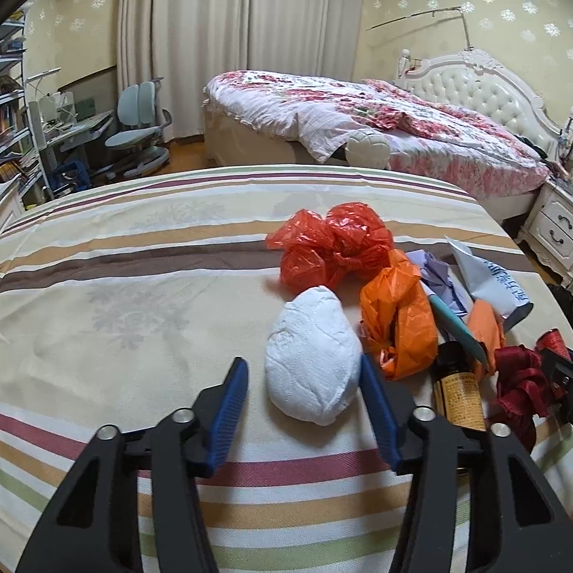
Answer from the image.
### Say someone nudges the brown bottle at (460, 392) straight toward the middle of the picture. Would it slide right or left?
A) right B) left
B

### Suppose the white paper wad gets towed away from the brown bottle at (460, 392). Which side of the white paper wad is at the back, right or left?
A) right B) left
A

